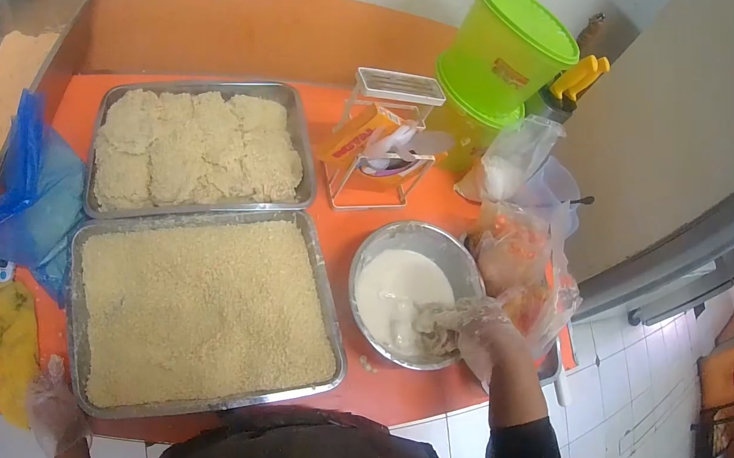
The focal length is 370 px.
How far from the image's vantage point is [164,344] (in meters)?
0.434

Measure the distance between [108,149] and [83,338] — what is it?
0.296 meters

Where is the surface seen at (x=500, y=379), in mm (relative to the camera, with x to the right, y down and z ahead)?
(181, 200, 434)

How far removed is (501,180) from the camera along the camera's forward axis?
0.700 metres

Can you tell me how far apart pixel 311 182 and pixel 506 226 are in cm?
34.5

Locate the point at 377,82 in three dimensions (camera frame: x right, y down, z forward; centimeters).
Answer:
(2.0, -21.7, 51.6)

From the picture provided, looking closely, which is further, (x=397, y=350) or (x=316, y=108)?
(x=316, y=108)

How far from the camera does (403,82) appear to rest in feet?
1.767

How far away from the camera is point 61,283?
398 millimetres

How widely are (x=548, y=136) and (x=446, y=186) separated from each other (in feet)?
0.784

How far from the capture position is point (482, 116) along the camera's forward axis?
2.038ft

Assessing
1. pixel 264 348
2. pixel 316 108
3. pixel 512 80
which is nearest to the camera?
pixel 264 348

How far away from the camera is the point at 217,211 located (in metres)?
0.511

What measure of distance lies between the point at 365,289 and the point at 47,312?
0.509 m

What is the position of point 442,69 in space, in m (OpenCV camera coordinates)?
(0.143, -0.289, 0.616)

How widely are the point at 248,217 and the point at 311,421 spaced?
30.9 centimetres

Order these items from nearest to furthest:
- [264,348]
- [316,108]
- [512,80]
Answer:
[264,348]
[512,80]
[316,108]

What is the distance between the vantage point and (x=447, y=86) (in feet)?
2.006

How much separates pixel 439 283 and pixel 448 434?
108.8cm

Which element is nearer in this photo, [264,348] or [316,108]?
[264,348]

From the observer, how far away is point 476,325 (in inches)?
18.34

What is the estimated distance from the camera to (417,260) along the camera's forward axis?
2.036ft
